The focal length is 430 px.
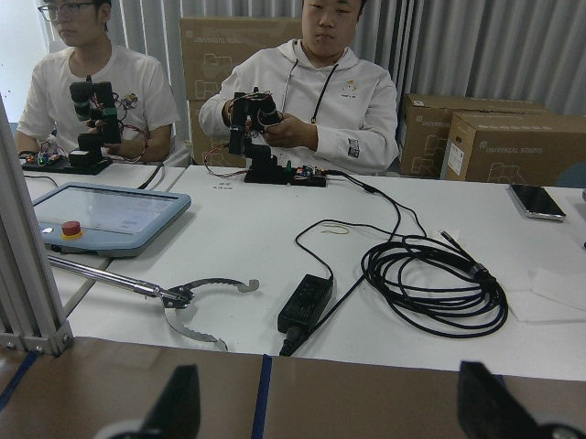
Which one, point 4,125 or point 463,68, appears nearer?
point 4,125

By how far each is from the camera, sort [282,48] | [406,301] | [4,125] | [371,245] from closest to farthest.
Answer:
[4,125], [406,301], [371,245], [282,48]

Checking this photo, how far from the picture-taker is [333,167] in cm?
126.4

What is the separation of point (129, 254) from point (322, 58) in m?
0.875

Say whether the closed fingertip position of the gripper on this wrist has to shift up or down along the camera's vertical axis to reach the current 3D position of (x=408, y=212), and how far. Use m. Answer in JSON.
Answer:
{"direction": "up", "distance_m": 0.073}

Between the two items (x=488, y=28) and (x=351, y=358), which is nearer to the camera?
(x=351, y=358)

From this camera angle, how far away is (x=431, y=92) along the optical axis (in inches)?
124.68

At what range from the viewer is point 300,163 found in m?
1.236

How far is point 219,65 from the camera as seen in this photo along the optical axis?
2673 mm

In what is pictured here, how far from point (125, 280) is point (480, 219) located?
695 millimetres

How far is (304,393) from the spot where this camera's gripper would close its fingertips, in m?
0.275

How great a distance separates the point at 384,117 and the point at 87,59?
3.101 feet

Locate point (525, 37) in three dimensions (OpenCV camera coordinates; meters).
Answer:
(1.613, -1.275, 2.970)

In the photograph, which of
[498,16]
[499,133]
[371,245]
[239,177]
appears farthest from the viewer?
[498,16]

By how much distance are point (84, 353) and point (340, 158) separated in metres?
0.927

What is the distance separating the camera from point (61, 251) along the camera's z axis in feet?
2.353

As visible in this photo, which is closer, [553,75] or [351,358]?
[351,358]

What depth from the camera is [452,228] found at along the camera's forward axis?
857 millimetres

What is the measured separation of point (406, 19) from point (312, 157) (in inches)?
84.96

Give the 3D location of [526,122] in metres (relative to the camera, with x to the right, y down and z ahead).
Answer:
(1.387, -0.586, 2.552)

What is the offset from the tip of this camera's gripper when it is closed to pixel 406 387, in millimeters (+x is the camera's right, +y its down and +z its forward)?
(99, 109, 262)

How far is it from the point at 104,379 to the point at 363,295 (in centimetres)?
38.4

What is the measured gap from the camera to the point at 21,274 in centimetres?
38.9

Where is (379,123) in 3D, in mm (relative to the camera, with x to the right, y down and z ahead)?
(259, -296, 1305)

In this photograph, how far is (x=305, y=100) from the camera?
51.38 inches

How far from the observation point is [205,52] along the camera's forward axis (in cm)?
263.6

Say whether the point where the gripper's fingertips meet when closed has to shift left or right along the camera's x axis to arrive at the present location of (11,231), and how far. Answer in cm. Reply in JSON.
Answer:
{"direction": "left", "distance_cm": 25.6}
